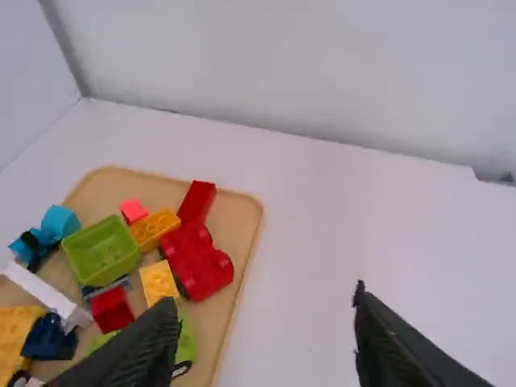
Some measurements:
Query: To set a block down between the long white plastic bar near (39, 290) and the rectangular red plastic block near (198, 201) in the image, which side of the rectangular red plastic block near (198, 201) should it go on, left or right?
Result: Left.
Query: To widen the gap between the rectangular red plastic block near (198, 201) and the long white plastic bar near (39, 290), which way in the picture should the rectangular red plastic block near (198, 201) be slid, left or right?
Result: Right.
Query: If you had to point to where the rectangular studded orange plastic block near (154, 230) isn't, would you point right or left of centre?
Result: Right.
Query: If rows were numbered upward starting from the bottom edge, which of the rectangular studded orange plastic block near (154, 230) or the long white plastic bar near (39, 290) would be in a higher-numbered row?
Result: The rectangular studded orange plastic block.
